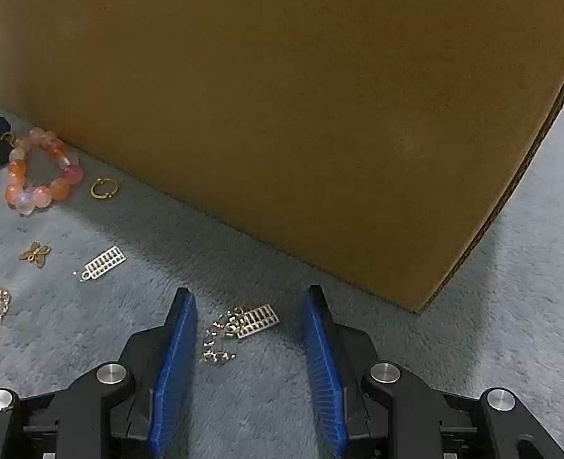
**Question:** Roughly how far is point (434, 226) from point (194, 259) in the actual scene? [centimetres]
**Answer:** My estimate is 8.1 cm.

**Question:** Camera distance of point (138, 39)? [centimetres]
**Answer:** 9.0 cm from the camera.

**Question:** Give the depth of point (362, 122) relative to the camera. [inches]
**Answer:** Estimated at 3.1 in.

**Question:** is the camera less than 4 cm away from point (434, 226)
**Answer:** no

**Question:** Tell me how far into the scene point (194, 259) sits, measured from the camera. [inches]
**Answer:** Looks like 5.3 in.

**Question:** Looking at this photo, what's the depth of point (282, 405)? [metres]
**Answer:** That's 0.104 m.

